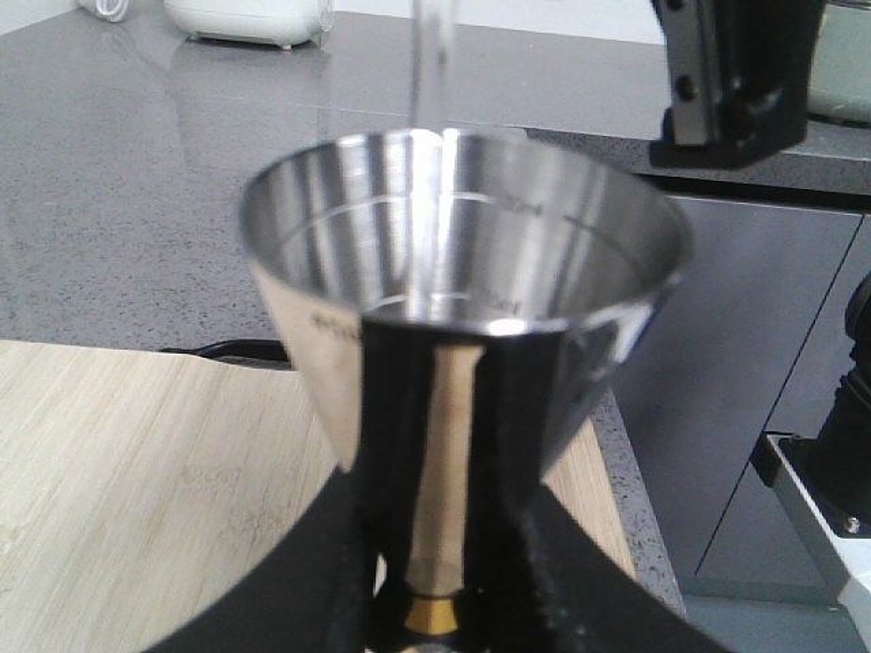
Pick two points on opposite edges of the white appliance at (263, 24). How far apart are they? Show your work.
Physical size ≈ 20.2 cm
Edges: (177, 24), (331, 24)
Size in pixels = 331 - 177 = 154 px
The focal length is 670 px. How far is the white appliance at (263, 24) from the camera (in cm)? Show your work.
Depth = focal length × physical size / size in pixels = 670 × 20.2 / 154 = 87.9 cm
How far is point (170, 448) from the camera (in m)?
0.253
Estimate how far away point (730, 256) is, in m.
0.823
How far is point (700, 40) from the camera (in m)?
0.112
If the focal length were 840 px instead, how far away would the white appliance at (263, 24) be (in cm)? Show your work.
Depth = focal length × physical size / size in pixels = 840 × 20.2 / 154 = 110.2 cm
